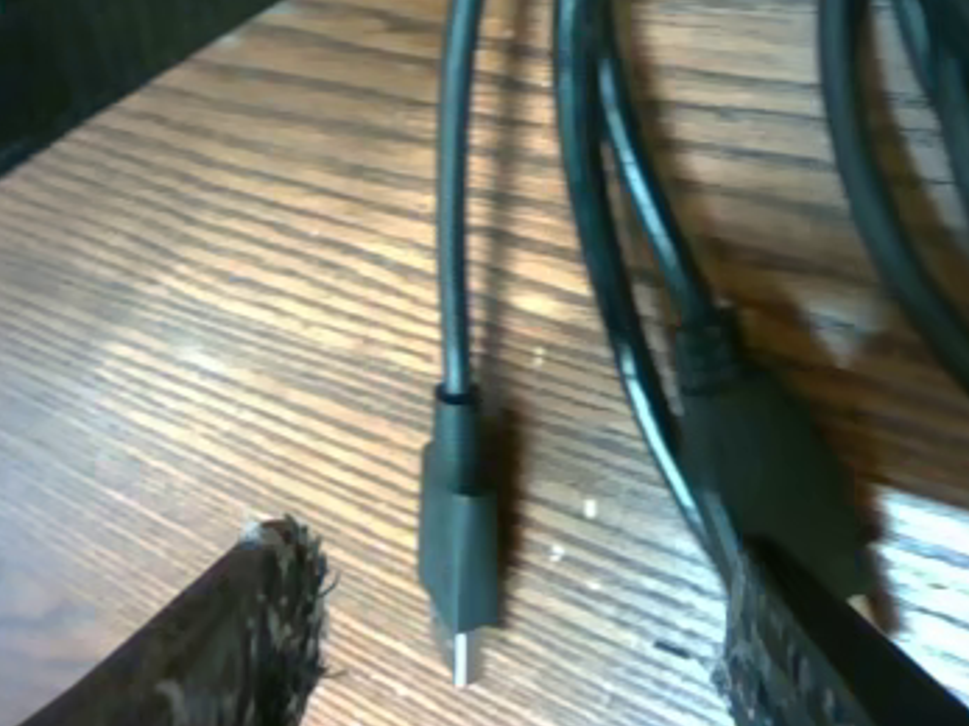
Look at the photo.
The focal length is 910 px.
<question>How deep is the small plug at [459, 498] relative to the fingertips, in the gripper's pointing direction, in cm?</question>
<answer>Approx. 2.9 cm.</answer>
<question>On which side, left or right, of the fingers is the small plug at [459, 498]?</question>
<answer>Left.</answer>
